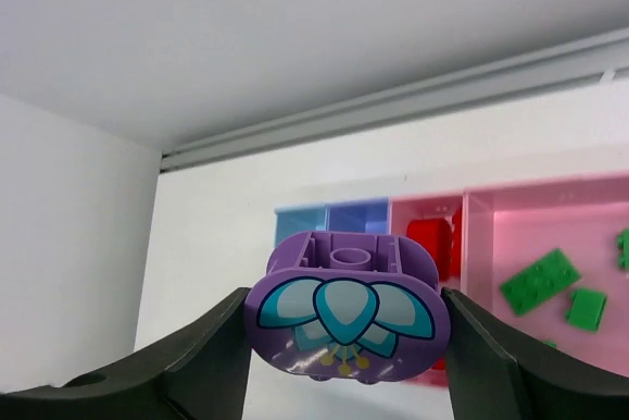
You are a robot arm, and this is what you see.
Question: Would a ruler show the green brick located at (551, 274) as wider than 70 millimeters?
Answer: no

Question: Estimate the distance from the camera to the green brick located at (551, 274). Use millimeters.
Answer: about 368 millimeters

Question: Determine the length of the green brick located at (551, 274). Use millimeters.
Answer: about 62 millimeters

